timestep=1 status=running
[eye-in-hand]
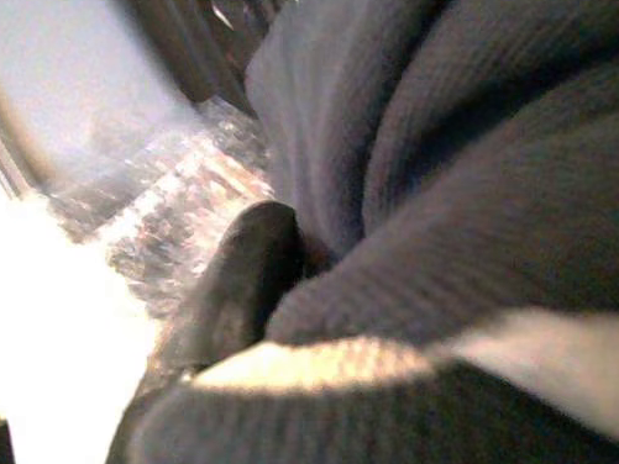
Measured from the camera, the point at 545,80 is 5.5 centimetres away.
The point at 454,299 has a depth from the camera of 6.0 centimetres.
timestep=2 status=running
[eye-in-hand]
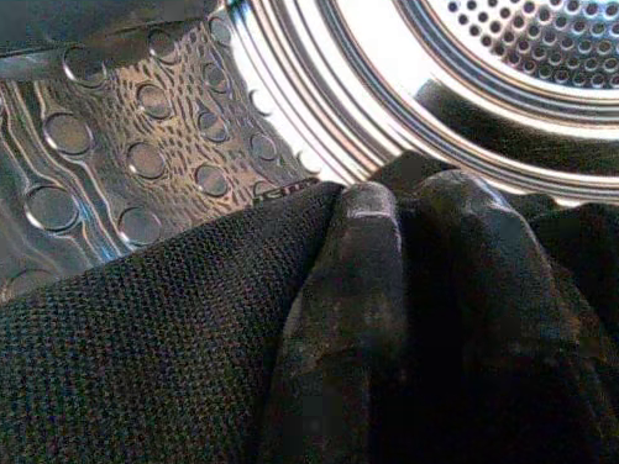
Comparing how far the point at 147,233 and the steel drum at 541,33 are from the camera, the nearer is the point at 147,233.
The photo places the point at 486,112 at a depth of 41.9 centimetres.
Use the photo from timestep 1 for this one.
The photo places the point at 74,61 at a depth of 20.9 centimetres.
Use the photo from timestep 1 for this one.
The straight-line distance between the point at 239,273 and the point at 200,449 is 2.2 centimetres.
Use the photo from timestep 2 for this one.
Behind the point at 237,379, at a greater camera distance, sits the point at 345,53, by 36.9 centimetres.
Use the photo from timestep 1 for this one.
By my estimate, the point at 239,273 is 6.9 centimetres from the camera.
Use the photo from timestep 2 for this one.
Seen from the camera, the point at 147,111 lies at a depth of 33.2 centimetres.
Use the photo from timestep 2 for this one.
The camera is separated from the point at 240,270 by 7.6 centimetres.
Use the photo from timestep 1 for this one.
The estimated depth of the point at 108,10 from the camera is 21.8 centimetres.
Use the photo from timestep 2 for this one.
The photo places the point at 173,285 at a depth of 7.3 centimetres.
